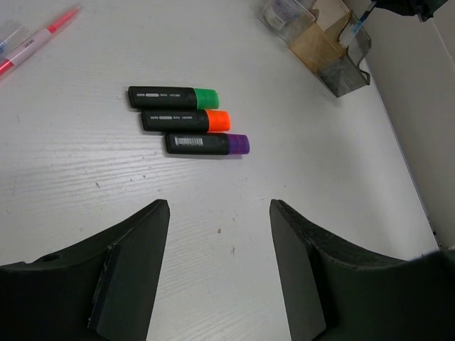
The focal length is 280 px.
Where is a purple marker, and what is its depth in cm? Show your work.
Pixel: (218, 143)
Edges: (207, 133), (207, 154)
Span in the image = 154 − 133 = 21 px
Actual span ≈ 2.3 cm
Depth = focal length × actual span ÷ span in the image = 280 × 2.3 ÷ 21 = 30.7 cm
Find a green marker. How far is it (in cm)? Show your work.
Pixel: (144, 97)
Edges: (173, 87), (173, 109)
Span in the image = 109 − 87 = 22 px
Actual span ≈ 2.4 cm
Depth = focal length × actual span ÷ span in the image = 280 × 2.4 ÷ 22 = 30.5 cm
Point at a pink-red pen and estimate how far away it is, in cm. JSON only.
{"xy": [43, 35], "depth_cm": 24.7}
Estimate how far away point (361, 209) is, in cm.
48.4
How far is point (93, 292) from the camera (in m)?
0.068
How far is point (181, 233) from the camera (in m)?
0.277
